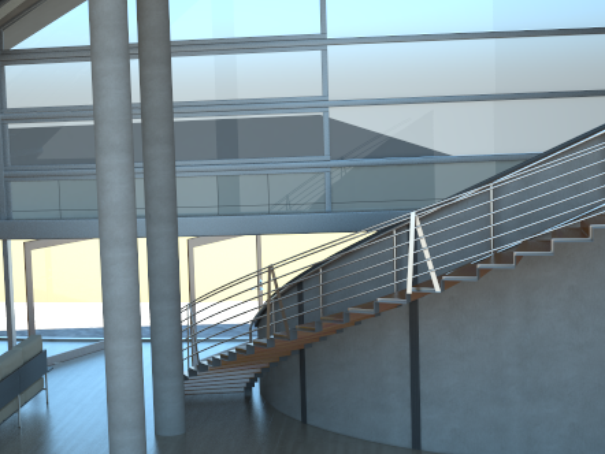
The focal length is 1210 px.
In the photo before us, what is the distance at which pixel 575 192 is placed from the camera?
1276 cm

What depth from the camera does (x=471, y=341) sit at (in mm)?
13206

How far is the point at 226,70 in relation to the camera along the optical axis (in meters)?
17.9

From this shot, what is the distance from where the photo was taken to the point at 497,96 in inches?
709

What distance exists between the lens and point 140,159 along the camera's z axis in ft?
59.3

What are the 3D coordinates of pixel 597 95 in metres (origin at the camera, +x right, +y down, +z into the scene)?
(4.25, -1.91, 18.15)

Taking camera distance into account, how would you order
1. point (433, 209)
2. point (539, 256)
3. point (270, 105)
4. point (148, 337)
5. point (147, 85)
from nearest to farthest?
point (433, 209), point (539, 256), point (147, 85), point (270, 105), point (148, 337)

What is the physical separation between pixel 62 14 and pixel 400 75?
5.11 m

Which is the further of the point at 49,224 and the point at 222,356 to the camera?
the point at 49,224

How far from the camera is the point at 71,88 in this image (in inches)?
712

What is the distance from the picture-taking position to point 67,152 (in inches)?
716

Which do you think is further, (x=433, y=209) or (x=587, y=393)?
(x=587, y=393)

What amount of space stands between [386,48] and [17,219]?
6.10 metres

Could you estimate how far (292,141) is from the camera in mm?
17971

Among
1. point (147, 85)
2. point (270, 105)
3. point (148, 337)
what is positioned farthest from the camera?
point (148, 337)

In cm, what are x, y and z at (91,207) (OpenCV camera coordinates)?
(-321, -30, 1823)

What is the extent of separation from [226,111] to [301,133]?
3.79ft

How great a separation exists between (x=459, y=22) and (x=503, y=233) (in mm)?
5788

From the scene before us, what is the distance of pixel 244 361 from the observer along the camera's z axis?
14248 mm

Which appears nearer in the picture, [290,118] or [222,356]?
[222,356]

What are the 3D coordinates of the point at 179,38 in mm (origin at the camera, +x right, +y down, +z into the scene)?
(-1809, -2782, 17866)

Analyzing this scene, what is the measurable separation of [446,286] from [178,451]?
12.3 feet

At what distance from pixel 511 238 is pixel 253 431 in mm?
3911
